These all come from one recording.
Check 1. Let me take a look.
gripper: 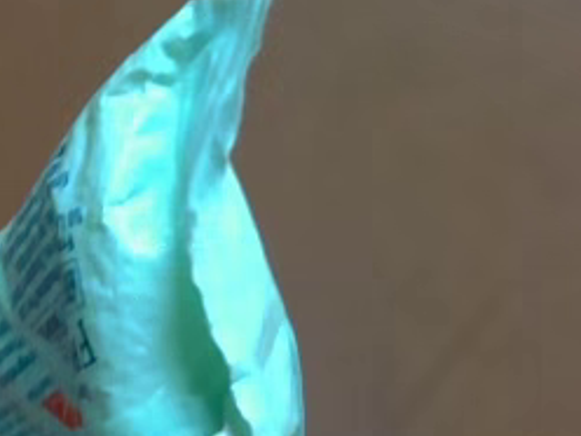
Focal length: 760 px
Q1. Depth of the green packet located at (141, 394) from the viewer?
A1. 73 mm.

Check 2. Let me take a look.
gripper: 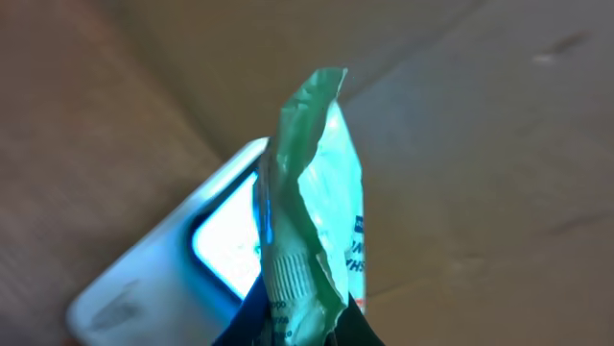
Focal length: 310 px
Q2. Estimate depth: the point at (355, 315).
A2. Maybe 65 mm.

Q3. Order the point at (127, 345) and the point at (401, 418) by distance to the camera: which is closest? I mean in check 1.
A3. Going with the point at (127, 345).

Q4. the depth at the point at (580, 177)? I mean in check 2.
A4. Maybe 175 mm.

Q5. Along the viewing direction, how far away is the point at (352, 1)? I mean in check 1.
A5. Close to 288 mm.

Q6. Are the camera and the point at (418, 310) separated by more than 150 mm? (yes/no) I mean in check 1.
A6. Yes

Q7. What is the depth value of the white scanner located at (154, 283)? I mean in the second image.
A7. Roughly 124 mm from the viewpoint.

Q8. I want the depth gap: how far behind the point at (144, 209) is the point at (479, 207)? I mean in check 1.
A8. Looks like 218 mm.

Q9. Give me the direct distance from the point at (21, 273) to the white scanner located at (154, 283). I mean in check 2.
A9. 67 mm

